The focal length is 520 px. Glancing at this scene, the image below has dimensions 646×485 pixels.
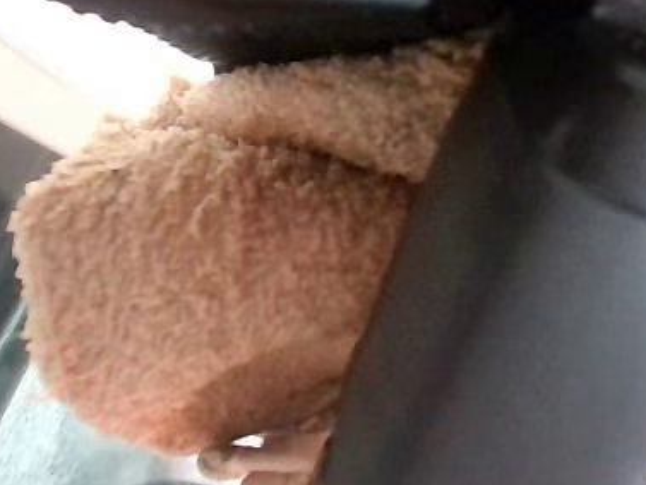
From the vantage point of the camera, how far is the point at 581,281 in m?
0.057

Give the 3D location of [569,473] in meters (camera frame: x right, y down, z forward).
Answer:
(0.032, 0.030, 0.067)

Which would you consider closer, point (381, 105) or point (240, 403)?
point (381, 105)

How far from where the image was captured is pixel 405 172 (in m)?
0.074

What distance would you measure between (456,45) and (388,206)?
0.025 meters

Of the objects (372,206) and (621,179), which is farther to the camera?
(372,206)

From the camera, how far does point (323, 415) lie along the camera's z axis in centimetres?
9.5

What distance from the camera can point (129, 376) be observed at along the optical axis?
88 mm

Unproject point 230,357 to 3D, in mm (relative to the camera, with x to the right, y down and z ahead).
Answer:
(-15, 19, 87)

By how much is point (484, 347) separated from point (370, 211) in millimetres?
27

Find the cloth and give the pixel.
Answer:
(204, 273)

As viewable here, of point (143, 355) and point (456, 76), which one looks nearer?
point (456, 76)

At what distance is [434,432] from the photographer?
0.068 m

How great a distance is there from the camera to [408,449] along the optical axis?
0.233ft

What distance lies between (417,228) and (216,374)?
0.141 feet

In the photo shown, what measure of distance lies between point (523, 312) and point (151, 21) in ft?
0.192

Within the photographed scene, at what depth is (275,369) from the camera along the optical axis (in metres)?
0.089

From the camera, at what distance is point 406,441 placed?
2.79 inches
